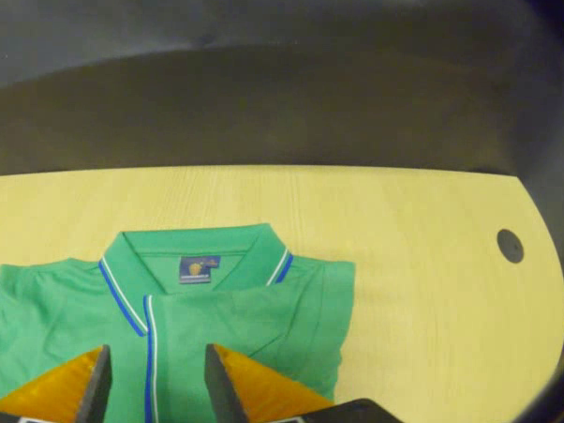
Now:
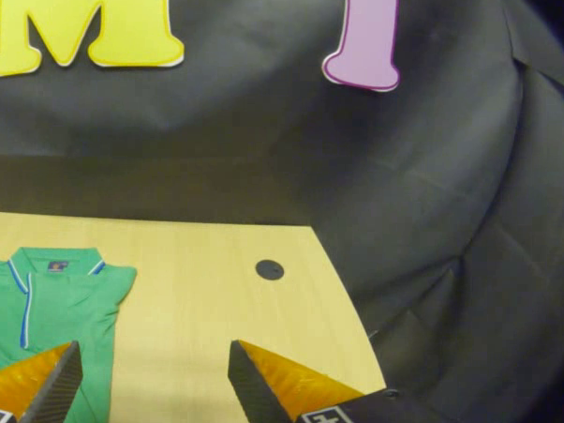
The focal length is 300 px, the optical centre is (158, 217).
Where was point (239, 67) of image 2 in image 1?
out of view
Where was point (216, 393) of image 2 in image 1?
out of view
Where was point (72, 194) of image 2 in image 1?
[209, 128]
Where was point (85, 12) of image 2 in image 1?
out of view
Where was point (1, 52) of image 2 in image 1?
out of view
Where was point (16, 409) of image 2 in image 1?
on the gripper
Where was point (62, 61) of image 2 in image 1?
out of view
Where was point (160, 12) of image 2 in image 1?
out of view
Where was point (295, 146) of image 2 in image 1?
out of view
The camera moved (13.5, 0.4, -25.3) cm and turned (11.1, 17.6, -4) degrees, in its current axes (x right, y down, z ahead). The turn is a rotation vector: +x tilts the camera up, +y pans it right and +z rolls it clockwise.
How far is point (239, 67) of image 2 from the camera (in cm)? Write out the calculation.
Same point in image 1: out of view, so can't triangulate
Estimated depth ~ 38.9 cm
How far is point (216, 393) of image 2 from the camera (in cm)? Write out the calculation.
Same point in image 1: out of view, so can't triangulate
Estimated depth ~ 31.6 cm
